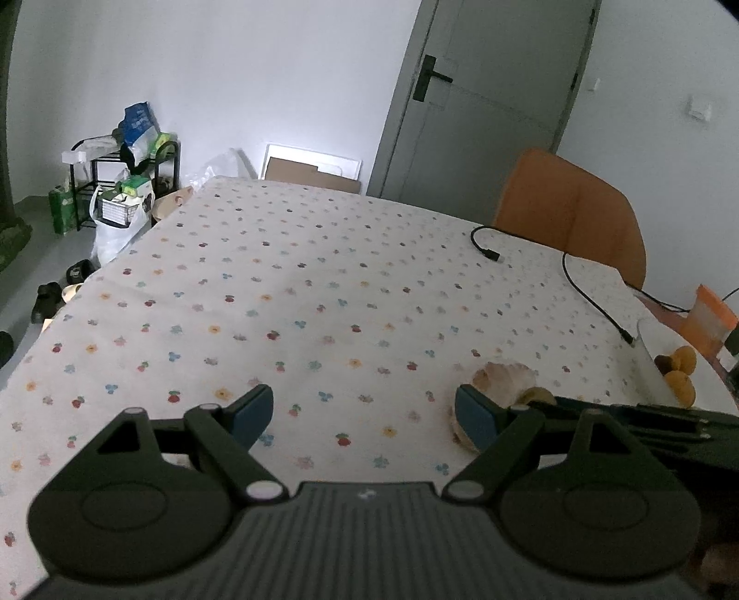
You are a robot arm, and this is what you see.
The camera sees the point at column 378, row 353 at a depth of 0.22 m.
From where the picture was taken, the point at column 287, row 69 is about 1.25 m away.
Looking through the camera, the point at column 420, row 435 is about 0.17 m away.
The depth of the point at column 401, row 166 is 1.54 m.
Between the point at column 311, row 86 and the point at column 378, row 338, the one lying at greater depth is the point at column 311, row 86.
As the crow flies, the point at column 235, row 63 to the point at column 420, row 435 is 1.71 m.
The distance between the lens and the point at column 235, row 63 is 1.20 m.
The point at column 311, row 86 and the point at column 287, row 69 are 0.15 m apart.
